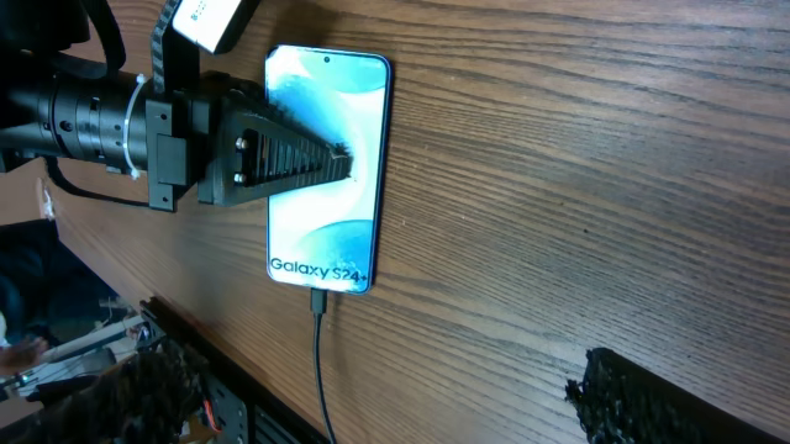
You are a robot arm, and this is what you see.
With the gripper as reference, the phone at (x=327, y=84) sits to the left.
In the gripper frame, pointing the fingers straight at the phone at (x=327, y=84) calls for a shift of 4 centimetres to the left and 4 centimetres up.
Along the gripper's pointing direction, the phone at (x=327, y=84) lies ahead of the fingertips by 19 centimetres.
